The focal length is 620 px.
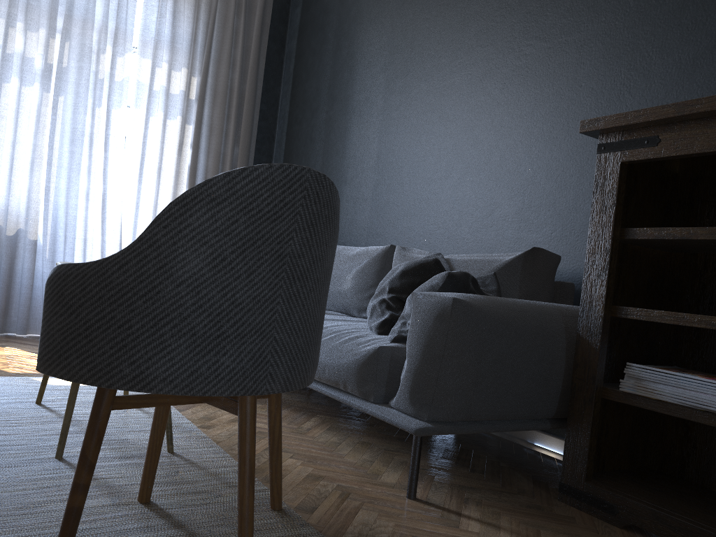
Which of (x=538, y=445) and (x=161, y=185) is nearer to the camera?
(x=538, y=445)

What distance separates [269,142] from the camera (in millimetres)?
5059

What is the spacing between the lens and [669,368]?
5.92 feet

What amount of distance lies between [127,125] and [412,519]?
4.01m

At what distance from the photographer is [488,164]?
2923 millimetres

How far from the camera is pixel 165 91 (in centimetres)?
444

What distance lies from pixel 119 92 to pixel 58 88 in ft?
1.25

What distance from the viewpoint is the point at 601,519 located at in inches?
69.6

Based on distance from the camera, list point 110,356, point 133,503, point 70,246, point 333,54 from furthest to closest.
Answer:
point 333,54, point 70,246, point 133,503, point 110,356

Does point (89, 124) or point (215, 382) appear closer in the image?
point (215, 382)

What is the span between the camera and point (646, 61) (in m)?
2.27

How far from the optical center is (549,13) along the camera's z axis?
2.69 meters

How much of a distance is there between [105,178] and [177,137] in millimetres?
609

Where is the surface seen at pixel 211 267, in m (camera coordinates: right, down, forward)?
(-0.27, -0.02, 1.14)

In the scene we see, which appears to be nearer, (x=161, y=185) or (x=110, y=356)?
(x=110, y=356)

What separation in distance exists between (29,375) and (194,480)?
153 centimetres

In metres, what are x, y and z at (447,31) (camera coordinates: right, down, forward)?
(0.47, -1.31, 3.29)

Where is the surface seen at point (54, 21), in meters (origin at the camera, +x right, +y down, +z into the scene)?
(-1.96, -1.66, 4.00)

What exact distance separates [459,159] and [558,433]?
1408mm

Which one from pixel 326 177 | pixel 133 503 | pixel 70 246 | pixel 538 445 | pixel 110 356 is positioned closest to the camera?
pixel 110 356

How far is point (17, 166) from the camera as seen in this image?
3.94 meters

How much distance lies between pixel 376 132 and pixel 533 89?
1248 millimetres

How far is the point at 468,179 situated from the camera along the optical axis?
3.04 metres
